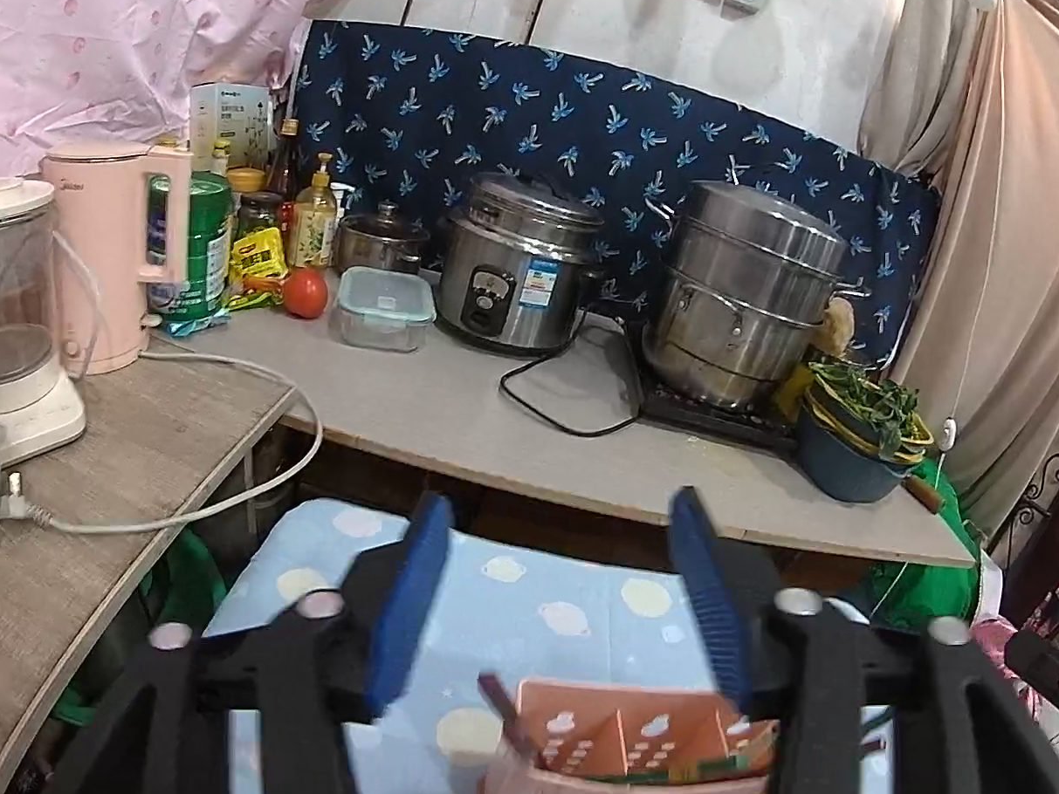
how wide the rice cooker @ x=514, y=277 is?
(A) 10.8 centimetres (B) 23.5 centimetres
B
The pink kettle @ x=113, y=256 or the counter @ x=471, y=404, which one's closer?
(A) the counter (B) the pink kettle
B
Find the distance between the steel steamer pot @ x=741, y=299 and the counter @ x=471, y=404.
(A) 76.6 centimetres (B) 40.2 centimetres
B
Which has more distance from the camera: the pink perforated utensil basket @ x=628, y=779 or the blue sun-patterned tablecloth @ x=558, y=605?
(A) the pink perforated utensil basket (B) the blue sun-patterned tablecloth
B
